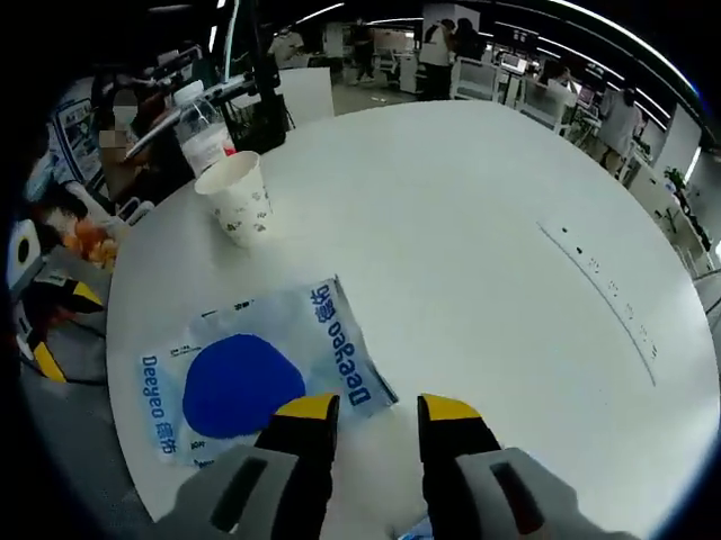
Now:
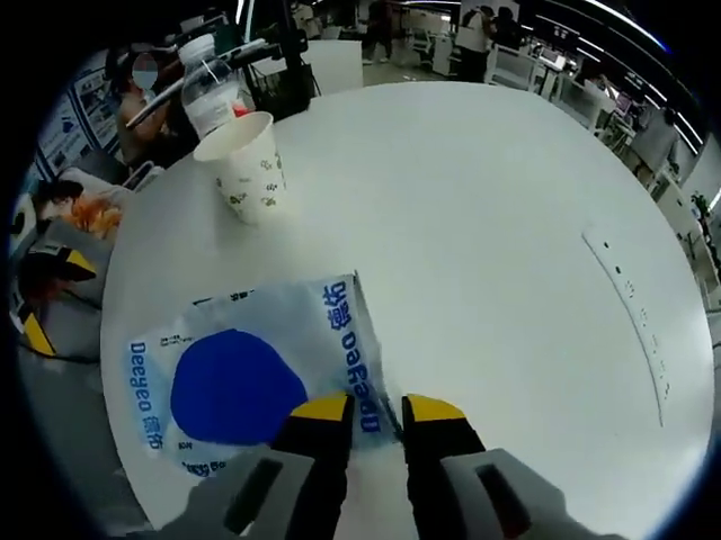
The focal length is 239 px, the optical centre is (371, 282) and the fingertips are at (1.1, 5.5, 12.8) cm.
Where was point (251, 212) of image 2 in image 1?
[245, 237]
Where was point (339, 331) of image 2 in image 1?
[325, 323]
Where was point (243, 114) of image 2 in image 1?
[233, 153]
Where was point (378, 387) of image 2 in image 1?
[360, 363]
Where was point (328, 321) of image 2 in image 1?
[316, 316]
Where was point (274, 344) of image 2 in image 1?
[273, 343]
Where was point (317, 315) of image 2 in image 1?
[306, 313]
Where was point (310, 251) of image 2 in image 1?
[297, 264]
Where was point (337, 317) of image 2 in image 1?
[323, 313]
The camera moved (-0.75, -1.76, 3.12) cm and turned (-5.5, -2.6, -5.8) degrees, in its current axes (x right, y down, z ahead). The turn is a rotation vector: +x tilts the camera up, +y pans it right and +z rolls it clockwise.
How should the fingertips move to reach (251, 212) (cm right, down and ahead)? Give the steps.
Match in image 1: (245, 237)
Lens distortion: too large to triangulate
Depth ≈ 17.5 cm
Right of the camera ≈ -10.0 cm
Down from the camera ≈ -5.9 cm
Offset = (right, down, depth) - fingertips = (-10.0, -5.9, 17.5) - (1.1, 5.5, 12.8) = (-11.1, -11.4, 4.7) cm
Is that point where the fingertips would close? no
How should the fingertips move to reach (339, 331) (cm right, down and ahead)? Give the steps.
Match in image 1: (325, 323)
Lens distortion: small
Without the rotation = (325, 323) rotated by (5.5, 2.6, 5.8) degrees = (334, 295)
Parallax in y = 295 - 331 = -36 px
Pixels from centre = 295 - 282 = 13 px
Depth = (focal length * move down - pixels from centre * move ahead) / parallax = (239 * (-1.76) - 13 * 3.12) / (-36) = (-420.64 - 40.56) / (-36) = -461.2 / (-36) = 12.8 cm
Right of the camera = (x - centre x) * depth / focal length = (339 - 371) * 12.8 / 239 = -1.7 cm
Down from the camera = (y - centre y) * depth / focal length = (331 - 282) * 12.8 / 239 = 2.6 cm
Offset = (right, down, depth) - fingertips = (-1.7, 2.6, 12.8) - (1.1, 5.5, 12.8) = (-2.8, -2.9, 0.0) cm
Is that point where the fingertips would close? no
